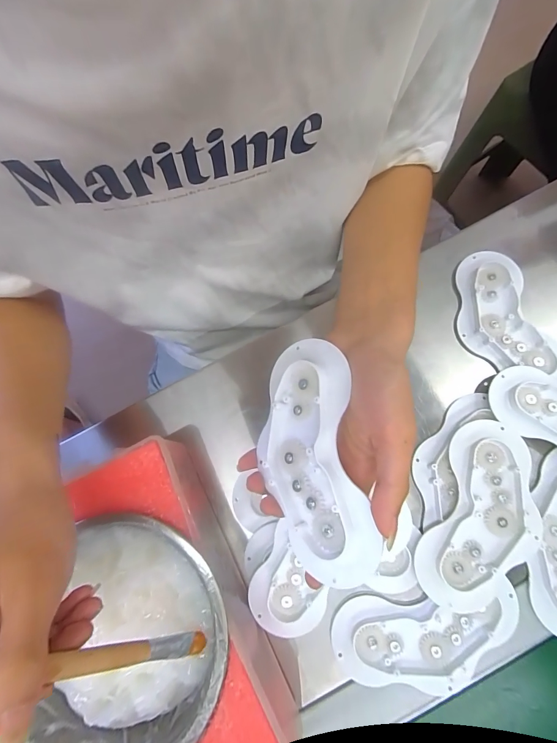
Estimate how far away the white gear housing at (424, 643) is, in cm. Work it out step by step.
Edges: (331, 642), (518, 622)
Real span ≈ 15.0 cm
Span in pixels = √((518 − 331)² + (642 − 622)²) = 188 px
Focal length ≈ 350 px
Depth = focal length × real span ÷ span in pixels = 350 × 15.0 ÷ 188 = 27.9 cm
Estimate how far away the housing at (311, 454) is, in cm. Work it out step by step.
Edges: (292, 344), (340, 589)
Real span ≈ 16.6 cm
Span in pixels = √((340 − 292)² + (589 − 344)²) = 250 px
Depth = focal length × real span ÷ span in pixels = 350 × 16.6 ÷ 250 = 23.2 cm
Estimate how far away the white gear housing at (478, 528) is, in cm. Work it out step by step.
Edges: (513, 432), (456, 611)
Real span ≈ 15.4 cm
Span in pixels = √((513 − 456)² + (611 − 432)²) = 188 px
Depth = focal length × real span ÷ span in pixels = 350 × 15.4 ÷ 188 = 28.7 cm
